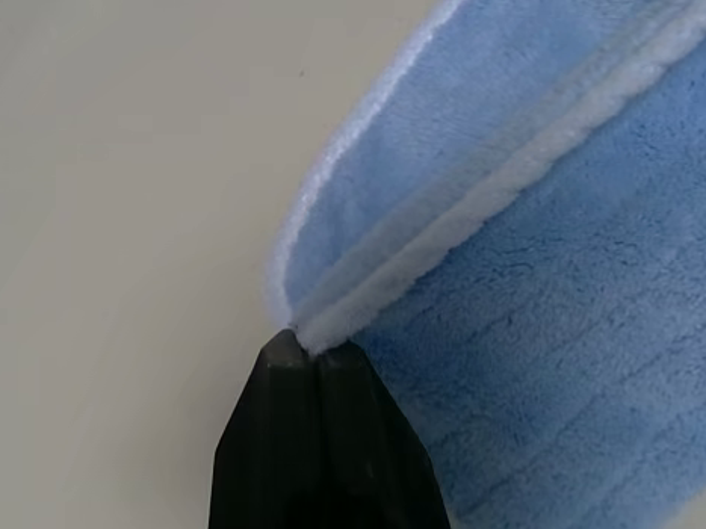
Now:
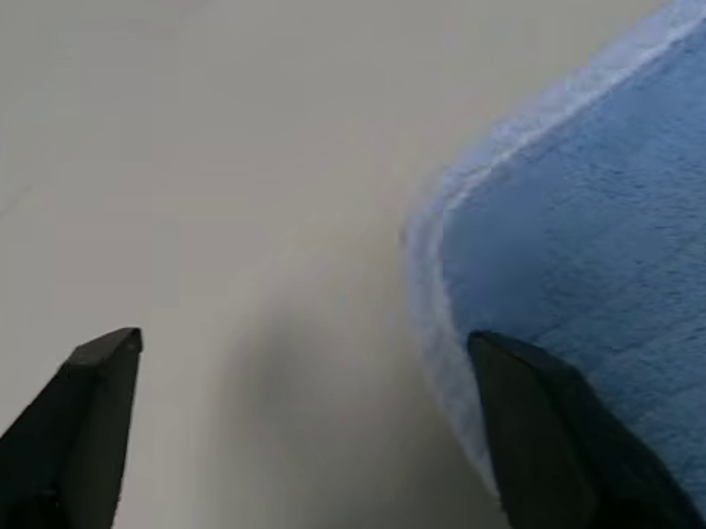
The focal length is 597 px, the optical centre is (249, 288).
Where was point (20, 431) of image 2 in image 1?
on the gripper
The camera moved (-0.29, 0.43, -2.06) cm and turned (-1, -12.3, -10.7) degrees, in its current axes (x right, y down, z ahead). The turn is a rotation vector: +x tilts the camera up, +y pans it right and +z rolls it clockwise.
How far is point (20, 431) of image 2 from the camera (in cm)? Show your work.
Same point in image 1: it moves with the camera, so can't triangulate
Depth by eye ~ 8.3 cm
